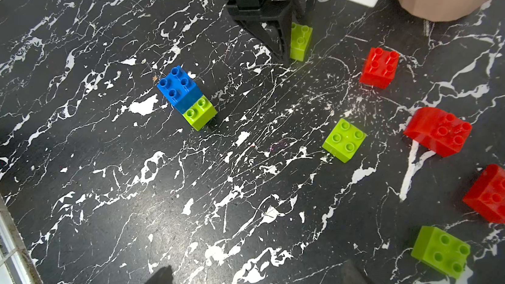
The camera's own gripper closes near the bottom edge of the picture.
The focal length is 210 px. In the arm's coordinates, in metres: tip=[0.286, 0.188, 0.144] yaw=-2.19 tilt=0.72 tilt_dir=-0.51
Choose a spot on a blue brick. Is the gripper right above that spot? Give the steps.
Blue brick: pixel (179, 86)
Going straight down, the gripper lands at: (272, 244)
Gap right in the picture ≈ -0.091 m
Gap up in the picture ≈ 0.146 m
Picture right, in the arm's axes = (cos(yaw), sin(yaw)) = (cos(-2.19), sin(-2.19)) = (-0.580, -0.814)
Picture up, in the arm's axes = (-sin(yaw), cos(yaw)) = (0.814, -0.580)
Move = gap right × picture right + gap up × picture up = -0.091 × (-0.580, -0.814) + 0.146 × (0.814, -0.580) = (0.172, -0.011) m
Target = tip + move = (0.286, 0.188) + (0.172, -0.011) = (0.458, 0.177) m
Length of the move = √(0.172² + (-0.011)²) = 0.172 m
Lined up (within 0.02 m)? 0.172 ≥ 0.02, so no
